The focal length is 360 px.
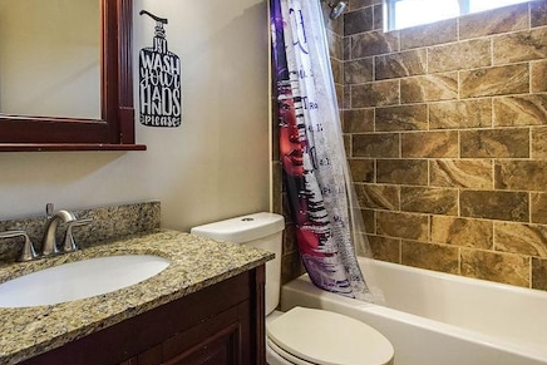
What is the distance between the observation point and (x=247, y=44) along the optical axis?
5.94 ft

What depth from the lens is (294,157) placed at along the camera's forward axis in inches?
73.2

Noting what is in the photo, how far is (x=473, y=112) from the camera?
2.01 metres

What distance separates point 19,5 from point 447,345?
200 centimetres

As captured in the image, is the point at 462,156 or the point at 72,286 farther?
the point at 462,156

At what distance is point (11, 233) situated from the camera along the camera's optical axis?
1054 mm

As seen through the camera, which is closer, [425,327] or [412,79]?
[425,327]

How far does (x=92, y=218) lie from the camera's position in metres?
1.24

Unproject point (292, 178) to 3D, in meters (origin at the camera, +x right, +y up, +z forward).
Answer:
(0.10, 0.03, 1.89)

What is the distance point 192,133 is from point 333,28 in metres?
1.39

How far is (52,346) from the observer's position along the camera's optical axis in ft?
2.17

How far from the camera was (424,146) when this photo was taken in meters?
2.20

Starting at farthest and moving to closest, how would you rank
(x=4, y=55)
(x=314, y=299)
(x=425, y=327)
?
(x=314, y=299), (x=425, y=327), (x=4, y=55)

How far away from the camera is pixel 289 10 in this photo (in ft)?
5.84

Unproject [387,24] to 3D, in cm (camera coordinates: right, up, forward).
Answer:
(76, 106, 230)

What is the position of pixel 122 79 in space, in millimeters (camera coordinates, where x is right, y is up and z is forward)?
(-551, 379, 1285)

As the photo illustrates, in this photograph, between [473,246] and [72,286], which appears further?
[473,246]

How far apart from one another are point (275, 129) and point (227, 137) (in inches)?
13.5

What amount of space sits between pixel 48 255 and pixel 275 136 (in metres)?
1.21

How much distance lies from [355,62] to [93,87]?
1767mm

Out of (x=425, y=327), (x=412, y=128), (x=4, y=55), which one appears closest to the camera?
(x=4, y=55)

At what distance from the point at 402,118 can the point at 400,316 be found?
1.21m

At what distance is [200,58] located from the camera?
5.17ft
